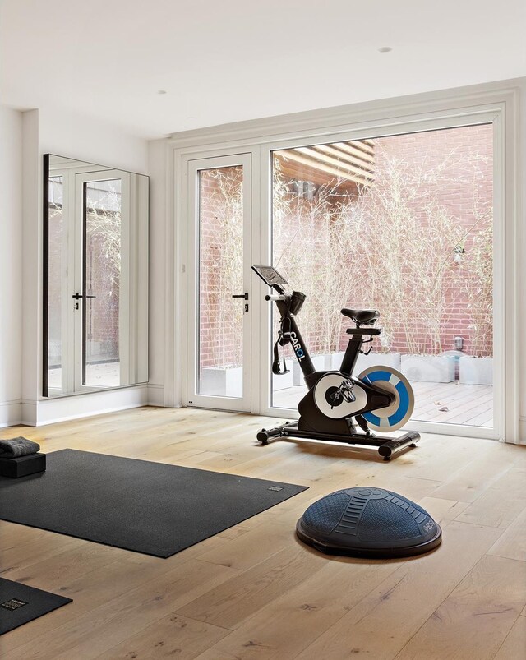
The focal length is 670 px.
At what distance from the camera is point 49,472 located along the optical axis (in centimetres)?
393

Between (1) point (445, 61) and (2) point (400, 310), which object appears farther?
(2) point (400, 310)

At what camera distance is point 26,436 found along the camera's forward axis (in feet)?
16.4

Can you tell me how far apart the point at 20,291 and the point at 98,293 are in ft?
2.10

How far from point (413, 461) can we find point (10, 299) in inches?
132

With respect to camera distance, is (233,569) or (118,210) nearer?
(233,569)

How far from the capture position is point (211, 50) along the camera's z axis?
410cm

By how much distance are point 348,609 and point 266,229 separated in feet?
13.5

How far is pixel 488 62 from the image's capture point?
4312 mm

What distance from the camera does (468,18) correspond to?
3625mm

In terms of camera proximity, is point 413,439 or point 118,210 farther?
point 118,210

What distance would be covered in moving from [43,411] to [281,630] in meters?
3.92

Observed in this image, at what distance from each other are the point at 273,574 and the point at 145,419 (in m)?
3.44

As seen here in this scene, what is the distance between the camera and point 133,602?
220 centimetres

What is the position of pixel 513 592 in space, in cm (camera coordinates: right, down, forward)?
(84, 88, 227)

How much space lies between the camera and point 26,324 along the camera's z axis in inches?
215

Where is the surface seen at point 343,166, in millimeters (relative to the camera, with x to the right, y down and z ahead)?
(666, -1345, 5551)

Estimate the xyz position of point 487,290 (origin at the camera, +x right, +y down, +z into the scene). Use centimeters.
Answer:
(164, -29, 493)

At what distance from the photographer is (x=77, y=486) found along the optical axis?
3.62 metres

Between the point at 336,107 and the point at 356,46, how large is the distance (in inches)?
52.9

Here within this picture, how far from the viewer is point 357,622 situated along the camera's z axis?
6.73 feet

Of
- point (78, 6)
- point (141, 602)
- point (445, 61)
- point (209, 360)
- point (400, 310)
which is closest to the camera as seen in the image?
point (141, 602)

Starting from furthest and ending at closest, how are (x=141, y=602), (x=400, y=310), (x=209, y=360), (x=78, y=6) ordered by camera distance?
(x=209, y=360) → (x=400, y=310) → (x=78, y=6) → (x=141, y=602)
